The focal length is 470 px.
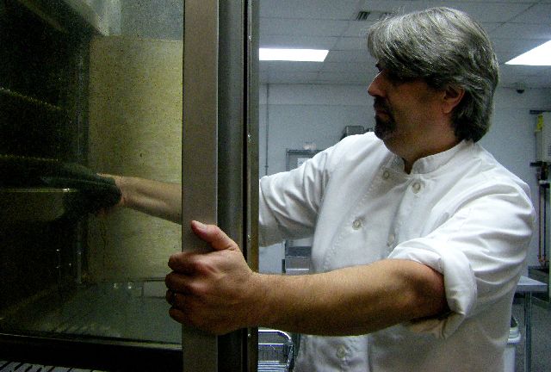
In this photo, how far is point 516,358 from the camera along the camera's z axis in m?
3.47

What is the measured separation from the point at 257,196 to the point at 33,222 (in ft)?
1.00

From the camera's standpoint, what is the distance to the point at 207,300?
0.43 meters

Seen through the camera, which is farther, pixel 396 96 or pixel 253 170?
pixel 396 96

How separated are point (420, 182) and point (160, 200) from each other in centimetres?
56

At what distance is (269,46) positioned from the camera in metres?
4.04

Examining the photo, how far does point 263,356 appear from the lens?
2.67m

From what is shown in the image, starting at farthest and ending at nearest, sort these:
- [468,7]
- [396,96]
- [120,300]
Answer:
[468,7] > [396,96] > [120,300]

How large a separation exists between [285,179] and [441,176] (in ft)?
1.14

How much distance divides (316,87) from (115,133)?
16.6 feet

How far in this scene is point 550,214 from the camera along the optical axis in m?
5.04

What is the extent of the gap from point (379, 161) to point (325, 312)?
0.51 meters

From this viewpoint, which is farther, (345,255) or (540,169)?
(540,169)

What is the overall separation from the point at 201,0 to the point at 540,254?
18.8 ft

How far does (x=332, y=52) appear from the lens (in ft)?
13.7

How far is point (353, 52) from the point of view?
164 inches

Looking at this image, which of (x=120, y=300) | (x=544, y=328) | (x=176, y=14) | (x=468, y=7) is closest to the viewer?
(x=176, y=14)

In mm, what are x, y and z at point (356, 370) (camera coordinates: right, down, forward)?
(151, 344, 870)

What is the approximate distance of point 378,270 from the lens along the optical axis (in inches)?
25.1

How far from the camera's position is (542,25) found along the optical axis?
11.1 ft

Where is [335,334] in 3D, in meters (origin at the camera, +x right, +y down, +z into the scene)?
(0.08, 0.19, 0.60)

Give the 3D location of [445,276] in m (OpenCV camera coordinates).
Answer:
(0.24, 0.13, 0.66)

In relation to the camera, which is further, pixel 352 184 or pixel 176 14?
pixel 352 184
